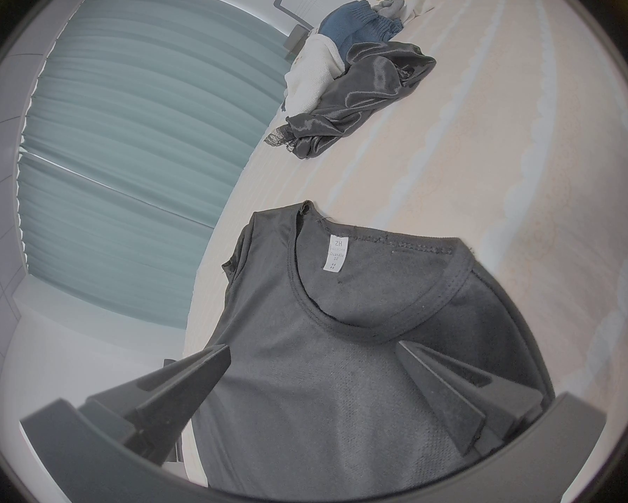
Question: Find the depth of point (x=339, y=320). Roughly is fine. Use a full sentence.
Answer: Measured from the camera, point (x=339, y=320) is 13 cm away.

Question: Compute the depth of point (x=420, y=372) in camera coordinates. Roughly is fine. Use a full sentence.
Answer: The picture puts point (x=420, y=372) at a depth of 6 cm.

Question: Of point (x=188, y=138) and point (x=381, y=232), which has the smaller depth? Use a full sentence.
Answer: In the comparison between point (x=188, y=138) and point (x=381, y=232), the closer to the camera is point (x=381, y=232).

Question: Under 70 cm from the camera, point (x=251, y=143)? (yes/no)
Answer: No

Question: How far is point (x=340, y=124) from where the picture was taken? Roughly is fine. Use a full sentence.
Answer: The range from the camera to point (x=340, y=124) is 21 cm.

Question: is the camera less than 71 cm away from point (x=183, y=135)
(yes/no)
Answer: No

